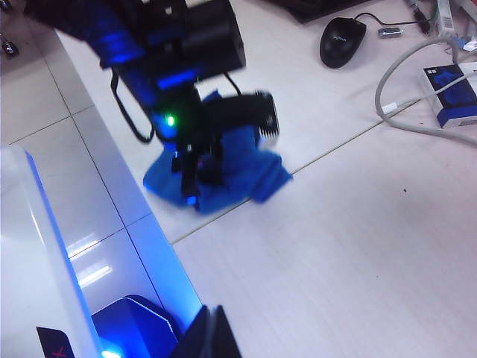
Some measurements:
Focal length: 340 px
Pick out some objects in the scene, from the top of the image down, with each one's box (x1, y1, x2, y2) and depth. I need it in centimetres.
- white power strip: [435, 0, 455, 37]; 54.9 cm
- black computer mouse: [320, 17, 366, 68]; 53.5 cm
- silver battery: [378, 27, 404, 39]; 57.4 cm
- blue and white box: [421, 62, 477, 128]; 47.4 cm

